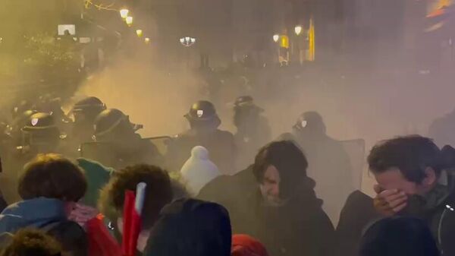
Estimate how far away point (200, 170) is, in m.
7.577
